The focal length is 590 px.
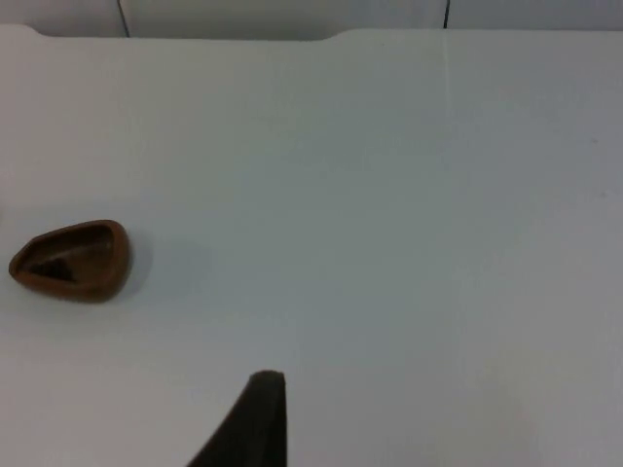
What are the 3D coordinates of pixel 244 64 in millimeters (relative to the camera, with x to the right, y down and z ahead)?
(-76, -214, 686)

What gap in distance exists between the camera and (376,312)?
460 millimetres

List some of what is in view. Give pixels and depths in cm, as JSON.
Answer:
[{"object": "cup", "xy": [71, 259], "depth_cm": 49.9}]

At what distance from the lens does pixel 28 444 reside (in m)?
0.406

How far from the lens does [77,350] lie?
451mm

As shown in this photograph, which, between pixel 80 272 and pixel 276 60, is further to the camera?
pixel 276 60

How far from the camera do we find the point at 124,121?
0.628m

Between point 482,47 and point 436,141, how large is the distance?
0.178 m

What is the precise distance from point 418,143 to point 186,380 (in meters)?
0.319

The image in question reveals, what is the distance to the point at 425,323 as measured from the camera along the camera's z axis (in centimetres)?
45.2

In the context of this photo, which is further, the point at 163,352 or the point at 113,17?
the point at 113,17

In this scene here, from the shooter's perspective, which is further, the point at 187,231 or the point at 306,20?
the point at 306,20

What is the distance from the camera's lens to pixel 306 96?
25.30 inches

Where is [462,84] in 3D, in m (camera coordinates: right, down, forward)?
(0.164, -0.180, 0.644)

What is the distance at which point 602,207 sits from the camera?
0.520m

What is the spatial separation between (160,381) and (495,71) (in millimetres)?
483

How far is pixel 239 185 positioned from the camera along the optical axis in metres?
0.559

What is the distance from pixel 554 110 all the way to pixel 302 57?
28.2cm
